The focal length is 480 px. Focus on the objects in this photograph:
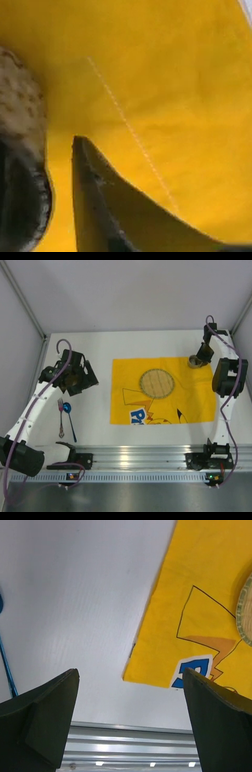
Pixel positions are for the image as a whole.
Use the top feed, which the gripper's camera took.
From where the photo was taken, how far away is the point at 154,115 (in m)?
0.15

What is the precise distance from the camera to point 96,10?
129 millimetres

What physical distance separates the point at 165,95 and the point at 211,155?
3.1 cm

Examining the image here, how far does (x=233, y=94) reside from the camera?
0.15 meters

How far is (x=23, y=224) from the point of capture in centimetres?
13.3

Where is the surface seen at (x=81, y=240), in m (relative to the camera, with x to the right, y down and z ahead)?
(-0.010, 0.026, 0.110)

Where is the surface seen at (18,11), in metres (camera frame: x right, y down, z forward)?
(-0.030, -0.032, 0.127)

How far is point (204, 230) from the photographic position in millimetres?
192

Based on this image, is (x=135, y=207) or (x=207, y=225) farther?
(x=207, y=225)

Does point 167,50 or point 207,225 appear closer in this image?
point 167,50

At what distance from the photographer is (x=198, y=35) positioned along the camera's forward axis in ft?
0.45

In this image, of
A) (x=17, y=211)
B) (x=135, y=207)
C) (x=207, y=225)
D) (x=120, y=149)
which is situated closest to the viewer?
(x=135, y=207)

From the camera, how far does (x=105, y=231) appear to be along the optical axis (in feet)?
0.26

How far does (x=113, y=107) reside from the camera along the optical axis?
5.95 inches

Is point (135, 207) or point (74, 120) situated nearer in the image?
point (135, 207)

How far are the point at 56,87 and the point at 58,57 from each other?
0.01 meters

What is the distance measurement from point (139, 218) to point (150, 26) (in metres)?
0.06

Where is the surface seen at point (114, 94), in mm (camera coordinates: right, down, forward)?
(-4, -10, 148)

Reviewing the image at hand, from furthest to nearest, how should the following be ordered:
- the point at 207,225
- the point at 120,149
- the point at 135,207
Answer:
the point at 207,225 > the point at 120,149 > the point at 135,207

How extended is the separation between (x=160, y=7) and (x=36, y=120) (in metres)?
0.05

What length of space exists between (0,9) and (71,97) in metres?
0.04

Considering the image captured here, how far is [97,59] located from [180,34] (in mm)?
25

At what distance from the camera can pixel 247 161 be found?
0.17 m
